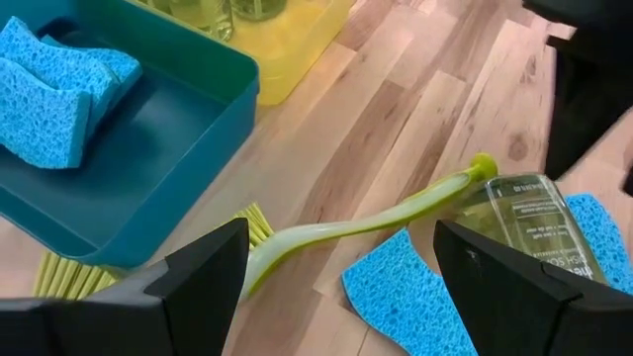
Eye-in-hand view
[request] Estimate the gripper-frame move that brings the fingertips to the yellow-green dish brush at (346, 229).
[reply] right: 1.1 centimetres / down: 6.5 centimetres / forward: 12.4 centimetres
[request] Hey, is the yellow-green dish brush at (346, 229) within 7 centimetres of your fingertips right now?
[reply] no
